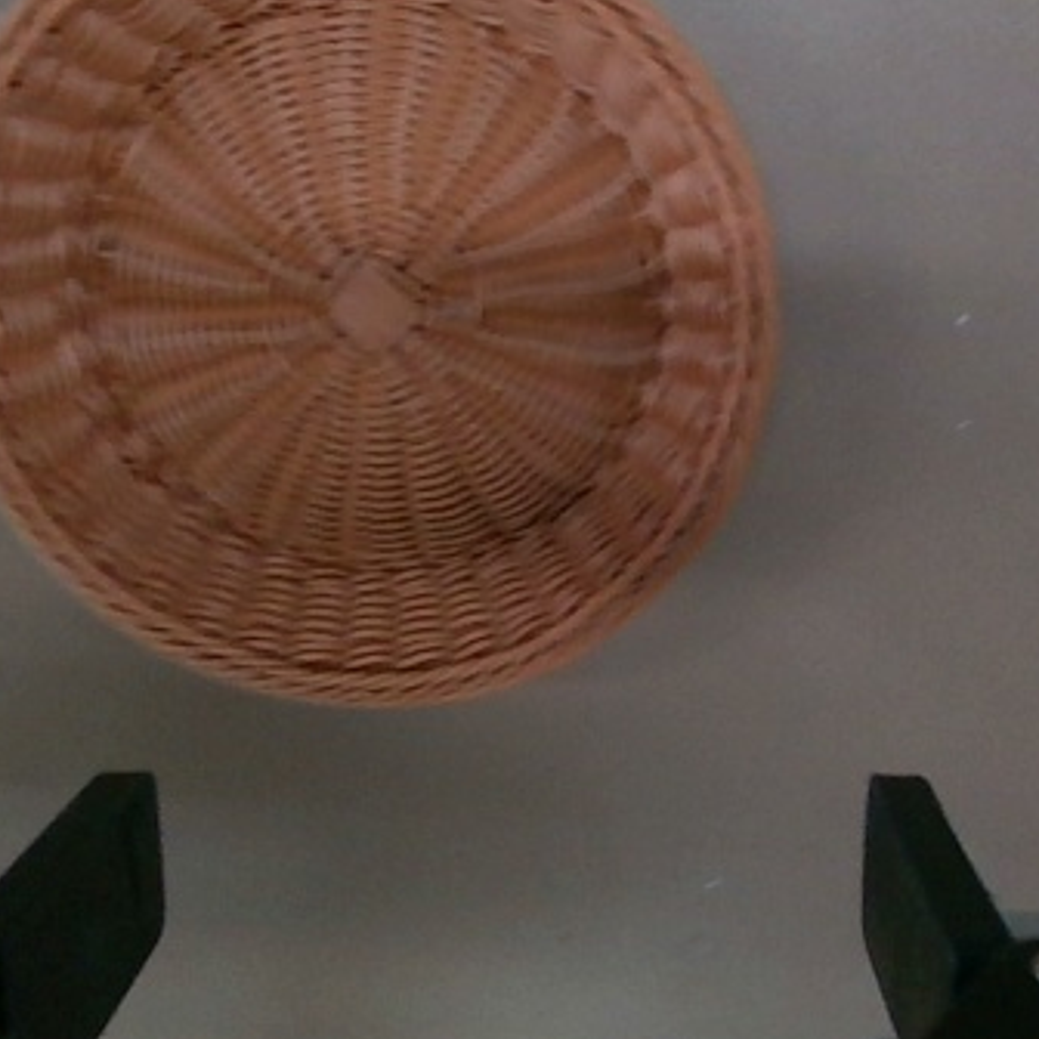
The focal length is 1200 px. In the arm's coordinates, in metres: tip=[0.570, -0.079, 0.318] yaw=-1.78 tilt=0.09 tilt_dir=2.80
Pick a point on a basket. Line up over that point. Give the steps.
Basket: pixel (350, 276)
Where the gripper would land: (583, 348)
Error right in the image ≈ -0.087 m
Error up in the image ≈ 0.028 m
Image right, in the arm's axes = (cos(yaw), sin(yaw)) = (cos(-1.78), sin(-1.78)) = (-0.208, -0.978)
Image up, in the arm's axes = (-sin(yaw), cos(yaw)) = (0.978, -0.208)
Move = error right × image right + error up × image up = -0.087 × (-0.208, -0.978) + 0.028 × (0.978, -0.208) = (0.045, 0.079) m
Target = tip + move = (0.570, -0.079) + (0.045, 0.079) = (0.615, 0.000) m
Distance to move = √(0.045² + 0.079²) = 0.091 m
Lined up before the move (within 0.02 m)? 0.091 ≥ 0.02, so no
